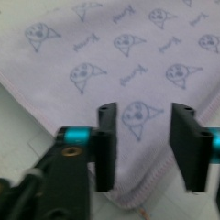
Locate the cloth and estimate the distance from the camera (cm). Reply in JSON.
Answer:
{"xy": [137, 45], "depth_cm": 19.2}

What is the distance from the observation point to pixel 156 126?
0.148 m

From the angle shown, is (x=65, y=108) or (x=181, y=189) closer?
(x=181, y=189)

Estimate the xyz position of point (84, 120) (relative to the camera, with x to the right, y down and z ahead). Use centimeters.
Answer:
(-1.8, 0.7, 14.3)

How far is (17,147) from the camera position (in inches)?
5.89

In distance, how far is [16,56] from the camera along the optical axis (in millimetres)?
171

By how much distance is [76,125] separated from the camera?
139 millimetres

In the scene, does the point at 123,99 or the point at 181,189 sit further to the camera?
the point at 123,99

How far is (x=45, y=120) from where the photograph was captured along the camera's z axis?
0.148m

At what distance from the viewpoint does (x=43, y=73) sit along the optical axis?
168 millimetres

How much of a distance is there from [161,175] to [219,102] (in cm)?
8.0

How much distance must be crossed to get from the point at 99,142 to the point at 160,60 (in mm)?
131

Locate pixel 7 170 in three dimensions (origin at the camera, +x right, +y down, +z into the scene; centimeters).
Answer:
(-7.0, 4.2, 14.1)

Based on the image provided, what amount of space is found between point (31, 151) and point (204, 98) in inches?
5.52

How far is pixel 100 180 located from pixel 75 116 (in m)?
0.074

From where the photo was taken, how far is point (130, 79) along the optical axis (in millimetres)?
171

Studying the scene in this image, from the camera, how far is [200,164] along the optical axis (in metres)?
0.074

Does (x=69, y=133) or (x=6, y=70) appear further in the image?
(x=6, y=70)
